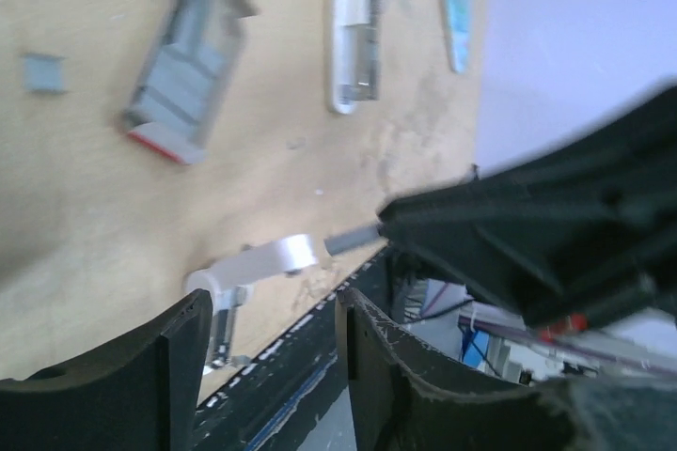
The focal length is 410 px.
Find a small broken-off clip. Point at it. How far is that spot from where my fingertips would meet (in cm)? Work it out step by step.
Where the fingertips would meet: pixel (278, 297), depth ≈ 14.8 cm
Small broken-off clip: pixel (347, 44), depth ≈ 29.6 cm
Forward = object depth - fingertip depth = 29.6 - 14.8 = 14.8 cm
Right of the fingertips ≈ 4.3 cm
Down from the fingertips ≈ -16.1 cm
Straight-line distance = √(forward² + right² + down²) = √(14.8² + 4.3² + (-16.1)²) = 22.3 cm
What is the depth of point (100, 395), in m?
0.063
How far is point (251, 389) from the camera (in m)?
0.285
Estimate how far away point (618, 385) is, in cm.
3.3
